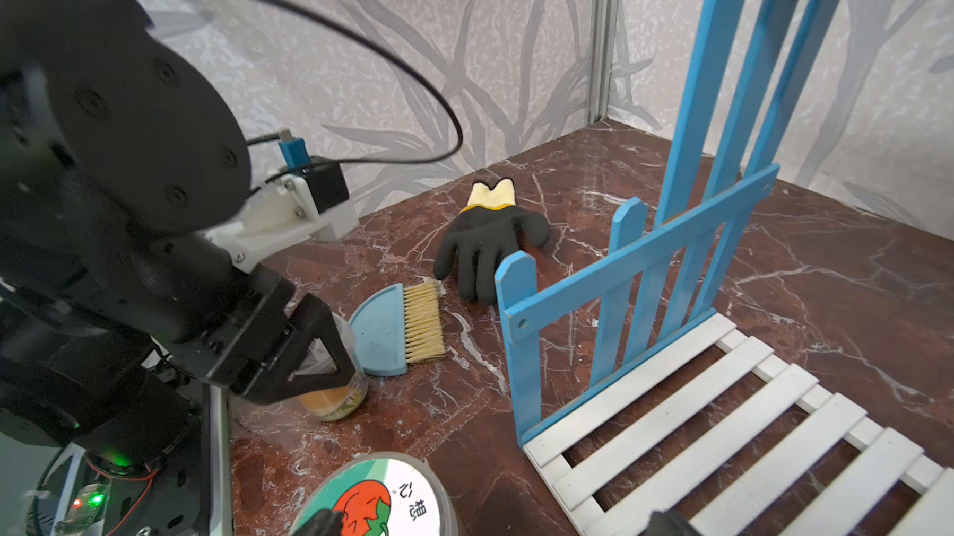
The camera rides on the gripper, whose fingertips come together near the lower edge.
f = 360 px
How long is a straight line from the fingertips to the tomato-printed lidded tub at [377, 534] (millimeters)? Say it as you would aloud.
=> One hundred eight millimetres.
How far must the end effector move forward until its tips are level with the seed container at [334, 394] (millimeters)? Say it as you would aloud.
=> One hundred sixty-six millimetres.
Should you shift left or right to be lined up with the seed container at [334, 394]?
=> Left.
